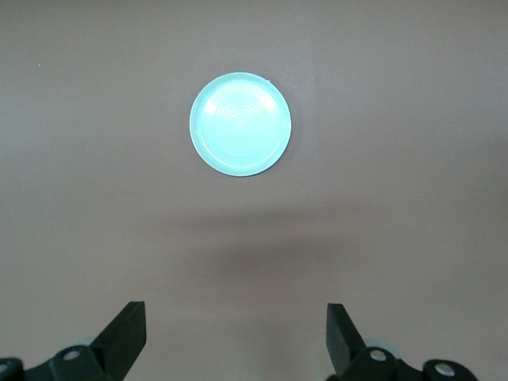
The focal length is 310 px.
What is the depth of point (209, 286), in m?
0.628
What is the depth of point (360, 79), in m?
0.545
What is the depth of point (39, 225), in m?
0.618
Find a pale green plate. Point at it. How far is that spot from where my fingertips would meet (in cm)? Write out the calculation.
Where the fingertips would meet: pixel (237, 310), depth ~ 16.4 cm
Pale green plate: pixel (240, 124), depth ~ 56.6 cm
Forward = object depth - fingertip depth = 56.6 - 16.4 = 40.2 cm
Right of the fingertips ~ -1.8 cm
Down from the fingertips ~ -19.0 cm
Distance = sqrt(forward**2 + right**2 + down**2) = sqrt(40.2**2 + (-1.8)**2 + (-19.0)**2) = 44.5 cm
